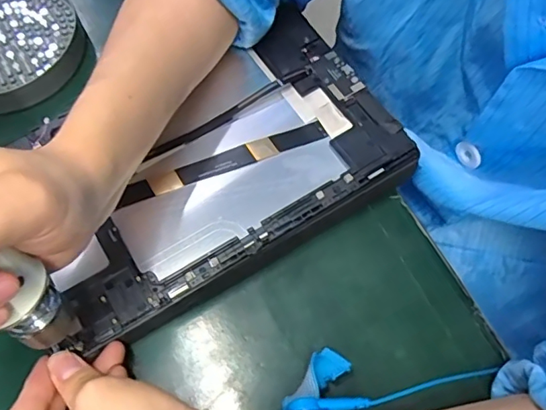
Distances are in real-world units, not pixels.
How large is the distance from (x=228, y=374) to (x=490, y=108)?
0.202 metres

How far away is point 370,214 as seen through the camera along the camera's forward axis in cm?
33.0

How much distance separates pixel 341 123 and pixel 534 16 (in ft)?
0.426

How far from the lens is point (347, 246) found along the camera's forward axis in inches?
12.64

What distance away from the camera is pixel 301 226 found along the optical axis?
0.304 m

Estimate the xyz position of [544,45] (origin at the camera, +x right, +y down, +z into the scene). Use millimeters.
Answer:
(119, -70, 226)

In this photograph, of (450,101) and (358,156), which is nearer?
(358,156)

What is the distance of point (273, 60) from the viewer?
1.158ft

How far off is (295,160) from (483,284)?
0.209m

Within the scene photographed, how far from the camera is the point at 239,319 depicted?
0.992 ft

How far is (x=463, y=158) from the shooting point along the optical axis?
35.0cm

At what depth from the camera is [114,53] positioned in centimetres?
27.8

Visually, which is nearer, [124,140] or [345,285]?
[124,140]

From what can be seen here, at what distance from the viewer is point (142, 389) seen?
8.92 inches

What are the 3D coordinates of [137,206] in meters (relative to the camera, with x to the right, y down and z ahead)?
(-0.082, 0.001, 0.308)

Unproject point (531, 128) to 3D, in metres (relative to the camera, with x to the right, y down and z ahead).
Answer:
(0.128, -0.038, 0.255)

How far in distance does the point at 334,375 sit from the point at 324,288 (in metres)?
0.052

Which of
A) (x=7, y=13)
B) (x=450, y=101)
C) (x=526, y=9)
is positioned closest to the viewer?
(x=526, y=9)

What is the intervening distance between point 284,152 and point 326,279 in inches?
3.23

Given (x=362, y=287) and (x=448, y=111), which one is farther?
(x=448, y=111)

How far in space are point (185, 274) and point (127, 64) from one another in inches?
4.64

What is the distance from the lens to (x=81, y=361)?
0.874 ft

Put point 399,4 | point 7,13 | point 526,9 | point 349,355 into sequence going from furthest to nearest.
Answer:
point 7,13, point 399,4, point 349,355, point 526,9
